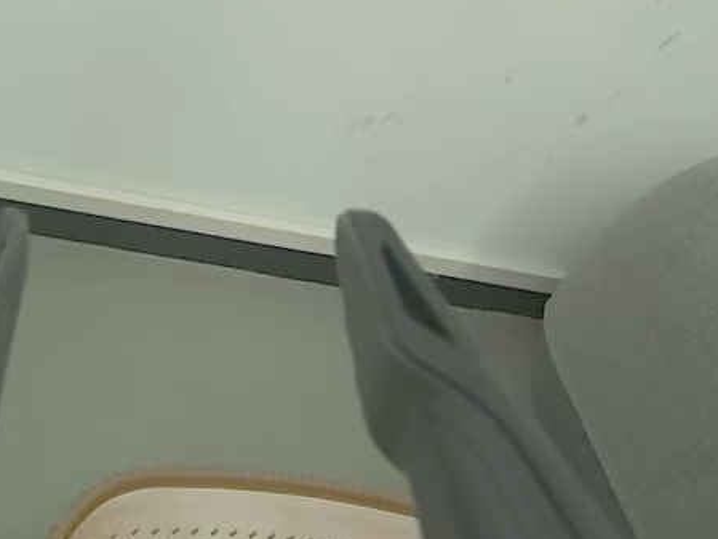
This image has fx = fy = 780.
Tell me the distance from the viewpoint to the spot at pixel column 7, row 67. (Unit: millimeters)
About 586mm

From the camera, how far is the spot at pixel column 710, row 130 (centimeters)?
About 79cm

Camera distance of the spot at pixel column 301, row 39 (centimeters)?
About 63cm

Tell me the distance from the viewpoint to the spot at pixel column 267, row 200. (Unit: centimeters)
About 74cm

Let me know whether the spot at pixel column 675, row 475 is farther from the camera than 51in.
No

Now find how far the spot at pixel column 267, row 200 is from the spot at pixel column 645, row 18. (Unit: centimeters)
About 36cm

